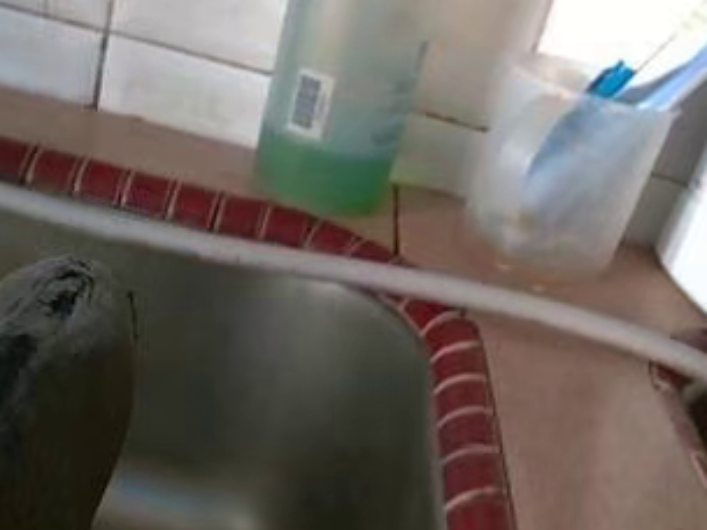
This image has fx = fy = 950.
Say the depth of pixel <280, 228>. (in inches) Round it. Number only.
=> 15
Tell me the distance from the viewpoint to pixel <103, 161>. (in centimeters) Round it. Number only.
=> 39
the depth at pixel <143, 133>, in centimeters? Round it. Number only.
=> 43
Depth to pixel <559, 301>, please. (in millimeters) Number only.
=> 374
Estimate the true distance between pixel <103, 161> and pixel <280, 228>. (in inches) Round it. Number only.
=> 3
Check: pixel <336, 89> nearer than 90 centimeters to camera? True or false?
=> True.
